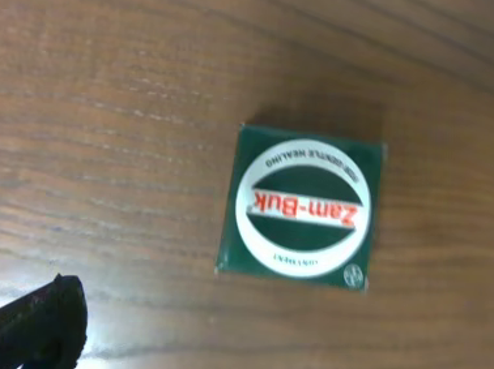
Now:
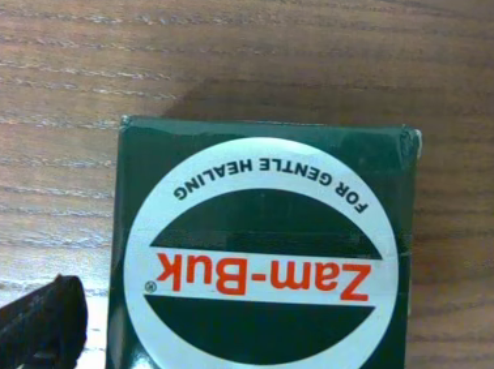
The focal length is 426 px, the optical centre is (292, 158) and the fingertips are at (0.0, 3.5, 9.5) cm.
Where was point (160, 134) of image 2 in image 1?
[260, 134]
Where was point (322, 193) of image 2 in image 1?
[337, 170]
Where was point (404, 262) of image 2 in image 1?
[373, 210]
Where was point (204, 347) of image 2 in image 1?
[273, 241]
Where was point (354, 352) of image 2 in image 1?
[345, 250]
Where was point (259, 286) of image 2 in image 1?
[303, 212]
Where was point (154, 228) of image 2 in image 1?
[254, 179]
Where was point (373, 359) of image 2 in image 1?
[353, 254]
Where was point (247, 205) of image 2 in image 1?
[301, 172]
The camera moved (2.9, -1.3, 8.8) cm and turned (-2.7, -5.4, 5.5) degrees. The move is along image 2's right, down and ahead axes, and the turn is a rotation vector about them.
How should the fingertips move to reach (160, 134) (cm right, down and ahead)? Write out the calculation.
Match in image 1: (260, 134)
Lens distortion: small
Without the rotation = (260, 134) rotated by (2.7, 5.4, -5.5) degrees = (297, 115)
Parallax in x = 297 − 160 = 137 px
Pixels from centre = 297 − 292 = 5 px
Depth = (focal length × move right − pixels from centre × move ahead) ÷ parallax = (426 × 2.9 − 5 × 8.8) ÷ 137 = (1235.4 − 44) ÷ 137 = 1191.4 ÷ 137 = 8.7 cm
Right of the camera = (x − centre x) × depth ÷ focal length = (160 − 292) × 8.7 ÷ 426 = -2.7 cm
Down from the camera = (y − centre y) × depth ÷ focal length = (134 − 158) × 8.7 ÷ 426 = -0.5 cm
Offset = (right, down, depth) − fingertips = (-2.7, -0.5, 8.7) − (0.0, 3.5, 9.5) = (-2.7, -4.0, -0.8) cm
Is that point where the fingertips would close? no
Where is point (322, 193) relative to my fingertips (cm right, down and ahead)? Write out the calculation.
Match in image 1: (337, 170)
Lens distortion: small
Without the rotation = (337, 170) rotated by (2.7, 5.4, -5.5) degrees = (378, 144)
Parallax in x = 378 − 322 = 56 px
Pixels from centre = 378 − 292 = 86 px
Depth = (focal length × move right − pixels from centre × move ahead) ÷ parallax = (426 × 2.9 − 86 × 8.8) ÷ 56 = (1235.4 − 756.8) ÷ 56 = 478.6 ÷ 56 = 8.5 cm
Right of the camera = (x − centre x) × depth ÷ focal length = (322 − 292) × 8.5 ÷ 426 = 0.6 cm
Down from the camera = (y − centre y) × depth ÷ focal length = (193 − 158) × 8.5 ÷ 426 = 0.7 cm
Offset = (right, down, depth) − fingertips = (0.6, 0.7, 8.5) − (0.0, 3.5, 9.5) = (0.6, -2.8, -1.0) cm
Is that point where the fingertips would close? no
